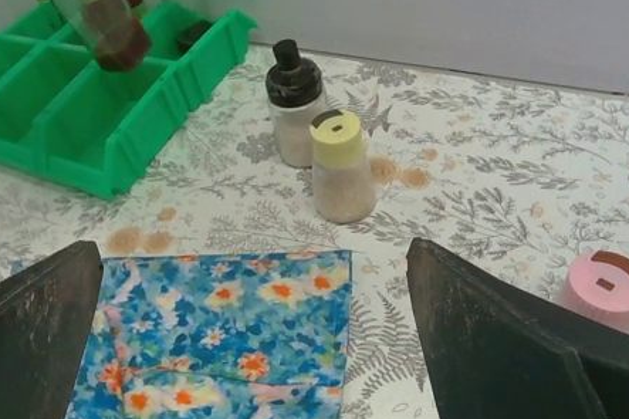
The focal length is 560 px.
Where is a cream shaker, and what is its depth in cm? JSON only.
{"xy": [344, 169], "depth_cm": 51.8}
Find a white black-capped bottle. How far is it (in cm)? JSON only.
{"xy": [293, 104], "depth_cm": 56.8}
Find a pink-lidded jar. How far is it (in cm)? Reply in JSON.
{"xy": [606, 289], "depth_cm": 35.2}
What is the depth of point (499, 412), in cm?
9.3
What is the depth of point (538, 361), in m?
0.080
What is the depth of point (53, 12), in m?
0.847
